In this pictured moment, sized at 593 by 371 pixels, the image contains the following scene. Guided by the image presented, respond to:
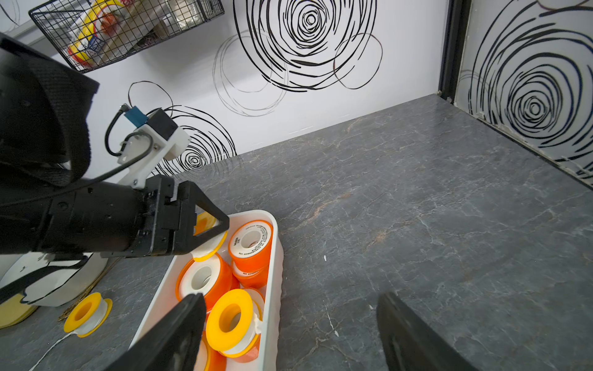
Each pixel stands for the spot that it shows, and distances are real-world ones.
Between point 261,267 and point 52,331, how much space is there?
41.5 centimetres

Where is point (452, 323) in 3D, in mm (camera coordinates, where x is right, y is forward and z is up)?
(164, 209, -131)

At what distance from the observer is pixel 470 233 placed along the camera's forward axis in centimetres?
26.4

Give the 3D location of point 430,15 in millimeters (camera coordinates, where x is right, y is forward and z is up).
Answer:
(323, 476, 363)

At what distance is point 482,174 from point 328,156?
27.0 cm

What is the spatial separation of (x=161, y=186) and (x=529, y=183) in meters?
0.46

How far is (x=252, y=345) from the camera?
0.22 meters

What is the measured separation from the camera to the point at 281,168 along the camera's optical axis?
1.687 ft

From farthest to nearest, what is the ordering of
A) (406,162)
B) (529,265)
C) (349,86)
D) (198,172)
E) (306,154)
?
(198,172) > (349,86) > (306,154) > (406,162) > (529,265)

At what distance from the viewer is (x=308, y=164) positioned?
19.23 inches

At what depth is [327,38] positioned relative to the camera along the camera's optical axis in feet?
1.66

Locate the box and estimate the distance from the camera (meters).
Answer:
[273, 289], 0.235 meters

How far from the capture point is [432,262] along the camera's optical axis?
0.25m

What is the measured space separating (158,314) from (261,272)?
5.38 inches

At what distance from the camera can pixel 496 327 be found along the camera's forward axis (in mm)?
196

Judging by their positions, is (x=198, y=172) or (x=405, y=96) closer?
(x=405, y=96)

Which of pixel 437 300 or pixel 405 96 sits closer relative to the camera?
pixel 437 300

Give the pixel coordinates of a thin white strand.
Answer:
[59, 340]

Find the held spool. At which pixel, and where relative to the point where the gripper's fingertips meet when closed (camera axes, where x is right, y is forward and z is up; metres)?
(208, 252), offset (-0.103, 0.164, -0.028)

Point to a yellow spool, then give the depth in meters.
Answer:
(229, 321), 0.242 meters

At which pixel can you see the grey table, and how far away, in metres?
(417, 225), 0.296 metres

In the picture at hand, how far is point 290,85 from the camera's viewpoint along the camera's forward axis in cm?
56.1
